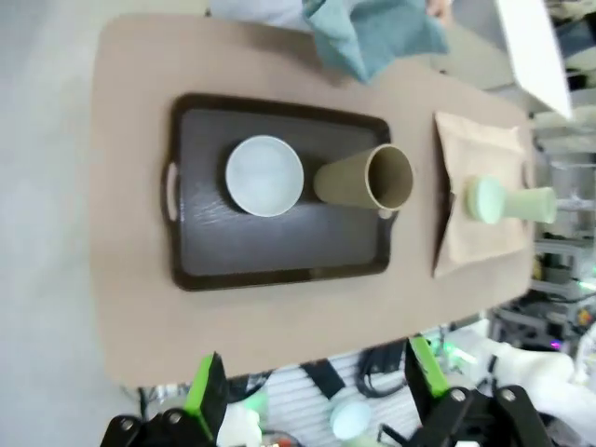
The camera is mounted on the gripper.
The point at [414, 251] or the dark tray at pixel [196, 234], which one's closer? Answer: The dark tray at pixel [196, 234]
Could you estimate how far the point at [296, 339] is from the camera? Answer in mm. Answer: 616 mm
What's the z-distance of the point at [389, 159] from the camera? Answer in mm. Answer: 479 mm
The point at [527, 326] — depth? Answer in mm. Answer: 1943 mm
